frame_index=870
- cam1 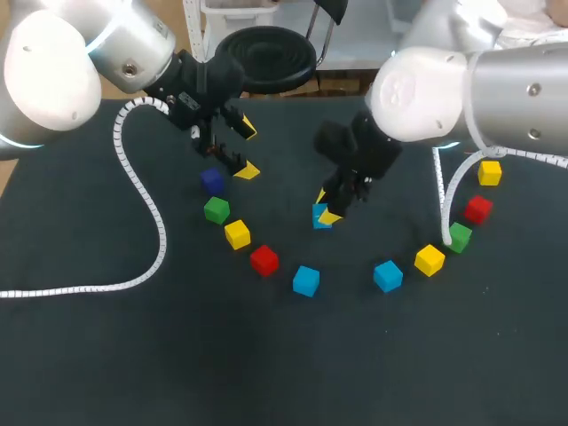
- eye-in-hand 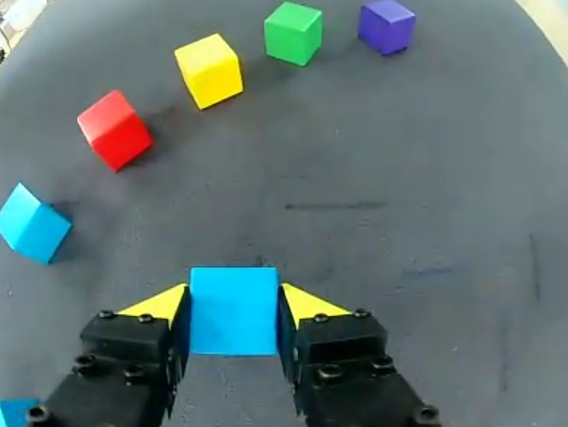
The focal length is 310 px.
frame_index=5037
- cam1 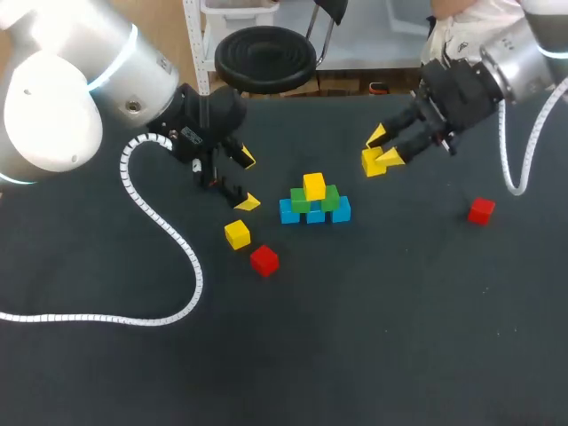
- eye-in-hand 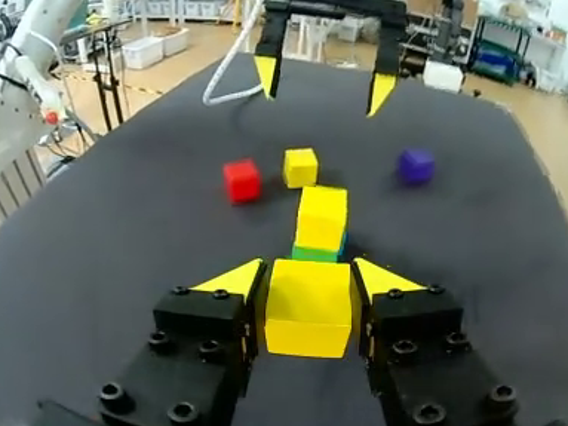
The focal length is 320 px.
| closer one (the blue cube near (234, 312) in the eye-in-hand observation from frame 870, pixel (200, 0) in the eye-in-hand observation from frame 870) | the blue cube near (234, 312) in the eye-in-hand observation from frame 870 |
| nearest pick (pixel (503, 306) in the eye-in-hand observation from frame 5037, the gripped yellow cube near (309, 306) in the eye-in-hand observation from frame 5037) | the gripped yellow cube near (309, 306) in the eye-in-hand observation from frame 5037 |
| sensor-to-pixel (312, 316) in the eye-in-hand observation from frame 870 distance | 8.5 centimetres |
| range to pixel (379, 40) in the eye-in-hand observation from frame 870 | 19.1 centimetres |
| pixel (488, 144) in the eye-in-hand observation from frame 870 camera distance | 16.9 centimetres |
